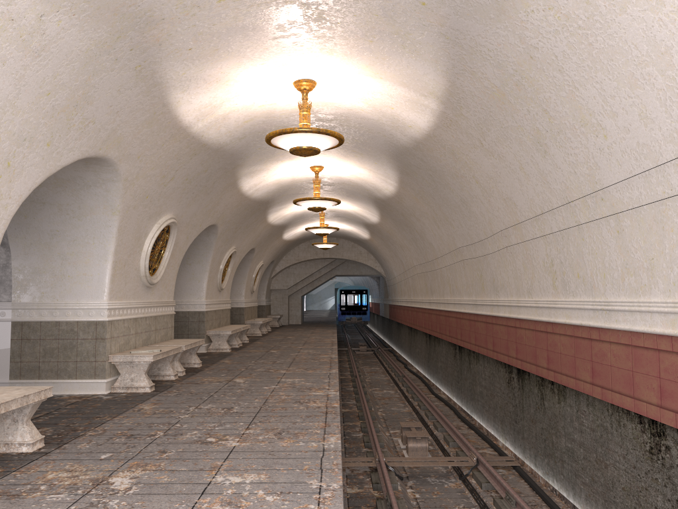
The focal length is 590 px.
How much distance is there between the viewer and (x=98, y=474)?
4244mm

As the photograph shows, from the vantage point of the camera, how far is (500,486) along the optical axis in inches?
264

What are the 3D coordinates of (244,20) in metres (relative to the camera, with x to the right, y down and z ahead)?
(-0.92, -2.27, 5.71)

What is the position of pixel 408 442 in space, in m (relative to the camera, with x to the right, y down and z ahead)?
(1.05, 2.83, 8.86)

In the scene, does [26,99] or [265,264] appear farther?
[265,264]

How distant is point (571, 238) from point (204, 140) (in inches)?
204

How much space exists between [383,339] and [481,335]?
70.9ft

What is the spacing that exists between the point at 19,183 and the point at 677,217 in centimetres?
543

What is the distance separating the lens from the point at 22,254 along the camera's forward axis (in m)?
7.95

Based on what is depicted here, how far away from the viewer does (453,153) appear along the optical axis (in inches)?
317

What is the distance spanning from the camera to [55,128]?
5429 mm

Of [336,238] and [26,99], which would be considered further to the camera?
[336,238]

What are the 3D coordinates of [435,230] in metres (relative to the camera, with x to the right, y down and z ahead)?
(2.01, -0.50, 12.15)

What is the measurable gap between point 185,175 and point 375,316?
3039cm

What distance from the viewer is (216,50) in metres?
6.15

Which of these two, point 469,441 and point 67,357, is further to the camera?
point 469,441

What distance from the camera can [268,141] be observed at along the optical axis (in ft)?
24.3

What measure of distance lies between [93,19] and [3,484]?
11.6ft

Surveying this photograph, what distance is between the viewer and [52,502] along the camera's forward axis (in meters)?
3.65

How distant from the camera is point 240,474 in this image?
13.9ft

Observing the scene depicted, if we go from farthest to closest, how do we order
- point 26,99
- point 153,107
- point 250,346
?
1. point 250,346
2. point 153,107
3. point 26,99

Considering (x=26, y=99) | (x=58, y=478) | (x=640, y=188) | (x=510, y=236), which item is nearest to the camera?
(x=58, y=478)

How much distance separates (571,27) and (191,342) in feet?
26.0
